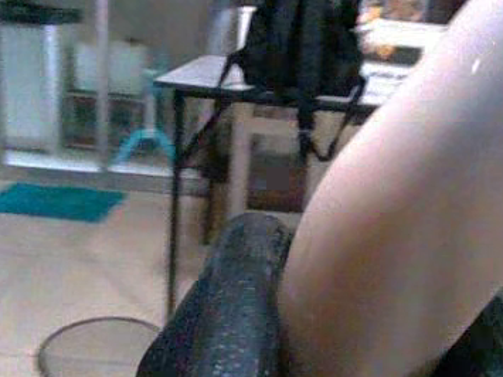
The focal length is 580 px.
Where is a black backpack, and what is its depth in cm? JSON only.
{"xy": [303, 20], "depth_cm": 109.1}
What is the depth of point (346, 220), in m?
0.059
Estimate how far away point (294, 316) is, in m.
0.065
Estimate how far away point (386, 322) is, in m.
0.061
